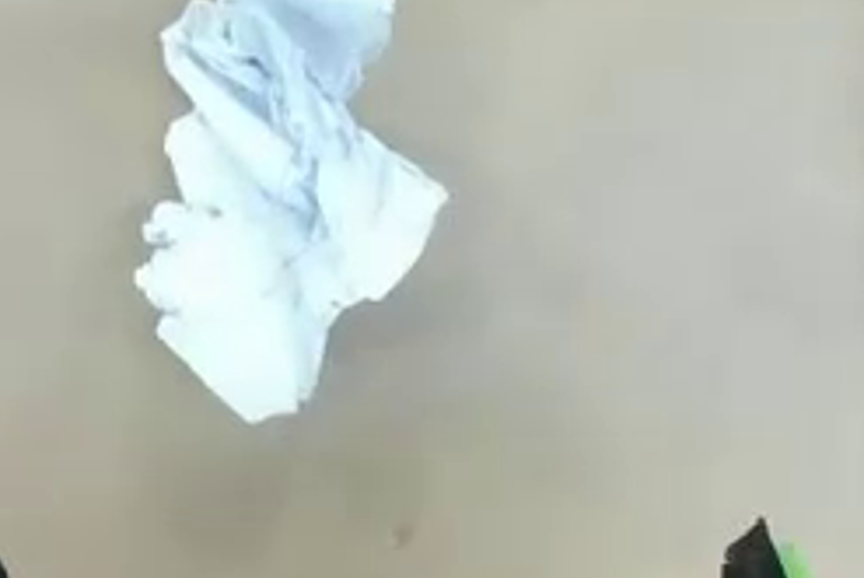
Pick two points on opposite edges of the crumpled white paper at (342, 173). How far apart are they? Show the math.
True size ≈ 5.0 cm
Opposite edges: (166, 153), (444, 186)
Size in pixels = sqrt((444 - 166)^2 + (186 - 153)^2) = 280 px
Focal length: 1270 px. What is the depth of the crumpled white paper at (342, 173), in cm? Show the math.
Distance from the camera = focal length * true size / size in pixels = 1270 * 5.0 / 280 = 22.7 cm
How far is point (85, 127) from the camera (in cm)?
23.8
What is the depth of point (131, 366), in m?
0.238
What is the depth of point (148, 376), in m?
0.238
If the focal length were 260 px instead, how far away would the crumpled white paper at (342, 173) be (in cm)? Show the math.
Distance from the camera = focal length * true size / size in pixels = 260 * 5.0 / 280 = 4.6 cm
